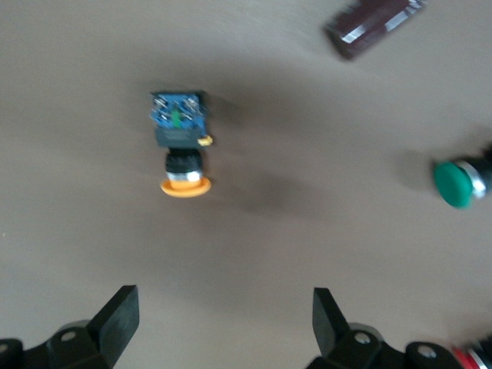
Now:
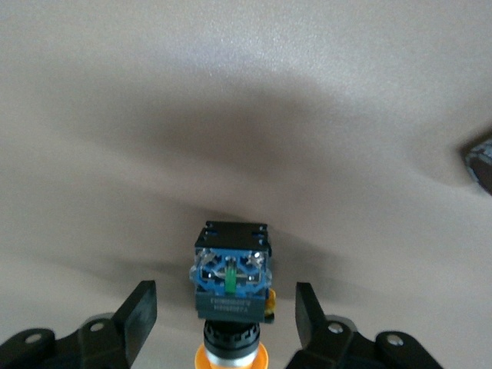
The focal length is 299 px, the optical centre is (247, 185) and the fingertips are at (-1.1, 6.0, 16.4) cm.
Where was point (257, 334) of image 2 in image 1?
[199, 160]
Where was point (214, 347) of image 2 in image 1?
[170, 167]
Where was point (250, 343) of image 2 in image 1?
[195, 164]
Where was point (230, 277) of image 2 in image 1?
[175, 116]
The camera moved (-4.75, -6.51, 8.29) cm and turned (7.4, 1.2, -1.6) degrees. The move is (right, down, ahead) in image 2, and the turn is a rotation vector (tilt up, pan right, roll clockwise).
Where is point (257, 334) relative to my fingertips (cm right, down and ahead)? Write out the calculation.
Same point in image 1: (199, 160)
Lens distortion: small
Corrected for the turn = (199, 160) rotated by (-7.4, -1.2, 1.6) degrees = (193, 197)
Parallax in y = 197 − 334 = -137 px
Pixels from centre = 197 − 185 = 12 px
Depth = (focal length × move down − pixels from centre × move ahead) ÷ parallax = (299 × (-6.51) − 12 × 8.29) ÷ (-137) = (-1946.49 − 99.48) ÷ (-137) = -2045.97 ÷ (-137) = 14.9 cm
Right of the camera = (x − centre x) × depth ÷ focal length = (257 − 247) × 14.9 ÷ 299 = 0.5 cm
Down from the camera = (y − centre y) × depth ÷ focal length = (334 − 185) × 14.9 ÷ 299 = 7.4 cm
Offset = (right, down, depth) − fingertips = (0.5, 7.4, 14.9) − (-1.1, 6.0, 16.4) = (1.6, 1.4, -1.5) cm
Between the fingers? maybe
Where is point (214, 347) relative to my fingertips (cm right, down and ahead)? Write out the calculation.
Same point in image 1: (170, 167)
Lens distortion: small
Corrected for the turn = (170, 167) rotated by (-7.4, -1.2, 1.6) degrees = (163, 203)
Parallax in y = 203 − 347 = -144 px
Pixels from centre = 203 − 185 = 18 px
Depth = (focal length × move down − pixels from centre × move ahead) ÷ parallax = (299 × (-6.51) − 18 × 8.29) ÷ (-144) = (-1946.49 − 149.22) ÷ (-144) = -2095.71 ÷ (-144) = 14.6 cm
Right of the camera = (x − centre x) × depth ÷ focal length = (214 − 247) × 14.6 ÷ 299 = -1.6 cm
Down from the camera = (y − centre y) × depth ÷ focal length = (347 − 185) × 14.6 ÷ 299 = 7.9 cm
Offset = (right, down, depth) − fingertips = (-1.6, 7.9, 14.6) − (-1.1, 6.0, 16.4) = (-0.5, 1.9, -1.8) cm
Between the fingers? maybe
